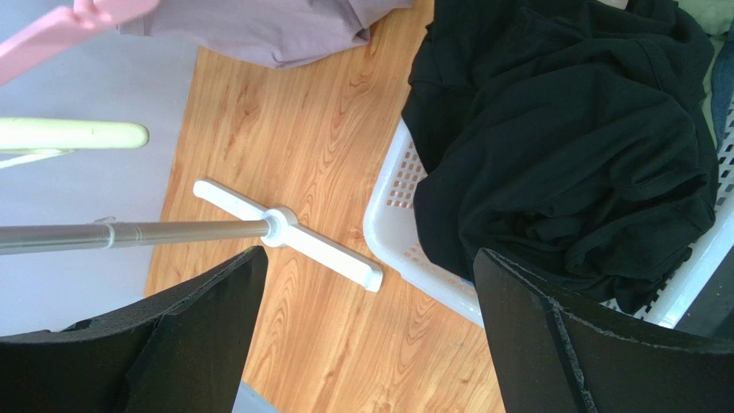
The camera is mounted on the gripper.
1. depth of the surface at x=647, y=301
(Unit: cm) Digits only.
28.4
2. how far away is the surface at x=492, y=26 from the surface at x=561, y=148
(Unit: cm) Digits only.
15.4
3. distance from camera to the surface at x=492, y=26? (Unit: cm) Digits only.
34.1
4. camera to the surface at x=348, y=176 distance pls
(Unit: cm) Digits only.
51.5
